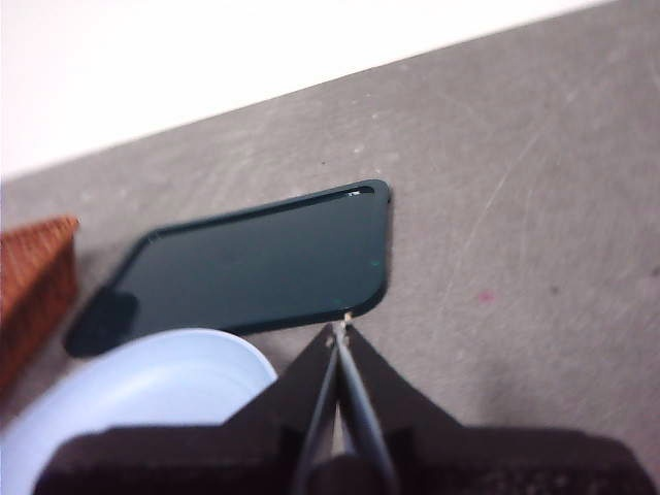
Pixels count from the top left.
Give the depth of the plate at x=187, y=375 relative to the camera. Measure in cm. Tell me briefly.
The camera is 30.9cm from the plate at x=187, y=375.
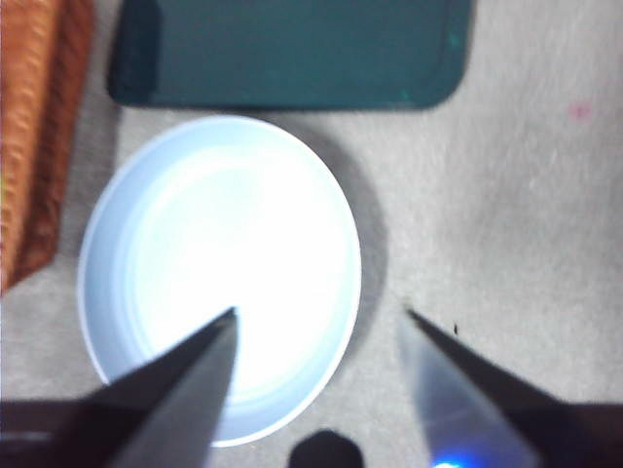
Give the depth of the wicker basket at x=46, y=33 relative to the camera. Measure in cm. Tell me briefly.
The camera is 29.6cm from the wicker basket at x=46, y=33.
